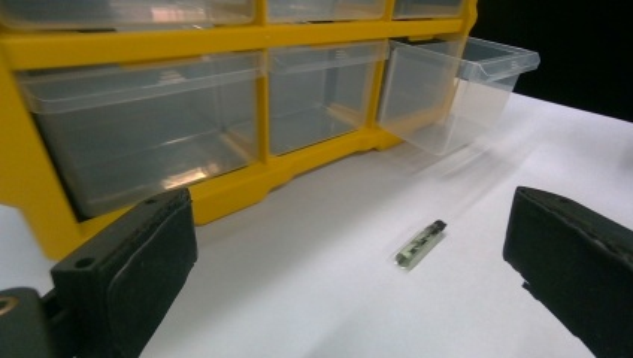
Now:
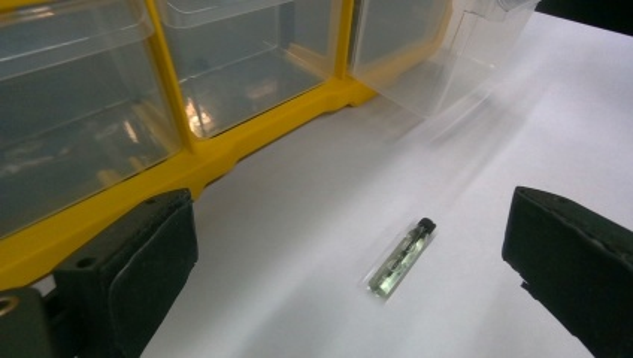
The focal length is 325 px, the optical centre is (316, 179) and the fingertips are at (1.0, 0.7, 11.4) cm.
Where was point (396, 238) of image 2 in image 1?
[416, 233]
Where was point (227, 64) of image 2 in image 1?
[285, 114]
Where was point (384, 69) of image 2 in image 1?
[404, 120]
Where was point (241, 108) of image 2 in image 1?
[297, 140]
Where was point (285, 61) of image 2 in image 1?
[327, 115]
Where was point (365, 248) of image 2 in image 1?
[391, 238]
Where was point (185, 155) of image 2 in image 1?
[259, 165]
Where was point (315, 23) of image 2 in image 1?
[352, 87]
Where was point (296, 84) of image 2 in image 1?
[336, 129]
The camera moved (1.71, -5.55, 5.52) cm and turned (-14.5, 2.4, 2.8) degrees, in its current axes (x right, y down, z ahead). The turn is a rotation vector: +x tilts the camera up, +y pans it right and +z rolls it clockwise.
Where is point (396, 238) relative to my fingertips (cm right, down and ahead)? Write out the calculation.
Match in image 1: (416, 233)
Lens distortion: small
With the camera's turn undone = (416, 233) rotated by (14.5, -2.4, -2.8) degrees = (401, 146)
Disparity in y = 146 - 238 = -92 px
Pixels from centre = 146 - 179 = -33 px
Depth = (focal length · move down - pixels from centre · move ahead) / disparity = (325 · (-5.55) - (-33) · 5.52) / (-92) = (-1803.75 - (-182.16)) / (-92) = -1621.59 / (-92) = 17.6 cm
Right of the camera = (x - centre x) · depth / focal length = (396 - 316) · 17.6 / 325 = 4.3 cm
Down from the camera = (y - centre y) · depth / focal length = (238 - 179) · 17.6 / 325 = 3.2 cm
Offset = (right, down, depth) - fingertips = (4.3, 3.2, 17.6) - (1.0, 0.7, 11.4) = (3.3, 2.5, 6.2) cm
Between the fingers? no
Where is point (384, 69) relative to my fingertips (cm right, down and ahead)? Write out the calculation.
Match in image 1: (404, 120)
Lens distortion: small
With the camera's turn undone = (404, 120) rotated by (14.5, -2.4, -2.8) degrees = (391, 26)
Disparity in y = 26 - 69 = -43 px
Pixels from centre = 26 - 179 = -153 px
Depth = (focal length · move down - pixels from centre · move ahead) / disparity = (325 · (-5.55) - (-153) · 5.52) / (-43) = (-1803.75 - (-844.56)) / (-43) = -959.19 / (-43) = 22.3 cm
Right of the camera = (x - centre x) · depth / focal length = (384 - 316) · 22.3 / 325 = 4.7 cm
Down from the camera = (y - centre y) · depth / focal length = (69 - 179) · 22.3 / 325 = -7.5 cm
Offset = (right, down, depth) - fingertips = (4.7, -7.5, 22.3) - (1.0, 0.7, 11.4) = (3.7, -8.2, 10.9) cm
Between the fingers? no
